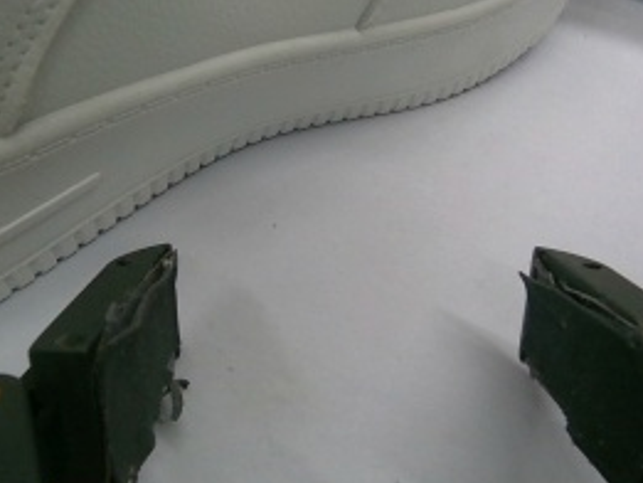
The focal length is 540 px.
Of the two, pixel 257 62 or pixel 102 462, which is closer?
pixel 102 462

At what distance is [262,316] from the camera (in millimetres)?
113

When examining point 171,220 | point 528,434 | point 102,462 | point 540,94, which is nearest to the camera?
point 102,462

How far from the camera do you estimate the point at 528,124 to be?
0.163m

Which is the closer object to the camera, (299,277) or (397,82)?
(299,277)

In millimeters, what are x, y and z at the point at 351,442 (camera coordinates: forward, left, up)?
(98, -5, -37)

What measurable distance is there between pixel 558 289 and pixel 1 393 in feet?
0.257

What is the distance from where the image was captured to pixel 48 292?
0.368ft

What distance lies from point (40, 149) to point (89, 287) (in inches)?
1.37

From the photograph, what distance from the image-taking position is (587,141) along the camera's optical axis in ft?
0.526

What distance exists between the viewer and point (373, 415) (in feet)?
0.333

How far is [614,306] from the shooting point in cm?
7.4

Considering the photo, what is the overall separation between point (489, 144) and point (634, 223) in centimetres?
4.3

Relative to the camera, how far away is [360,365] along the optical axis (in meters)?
0.108

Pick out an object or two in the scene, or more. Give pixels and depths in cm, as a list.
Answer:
- white sneaker [89, 55]: 9.2 cm

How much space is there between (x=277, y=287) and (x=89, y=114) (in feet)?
0.169

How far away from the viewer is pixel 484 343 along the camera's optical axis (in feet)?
0.372

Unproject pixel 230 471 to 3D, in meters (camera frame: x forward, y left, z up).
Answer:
(0.092, 0.016, -0.041)
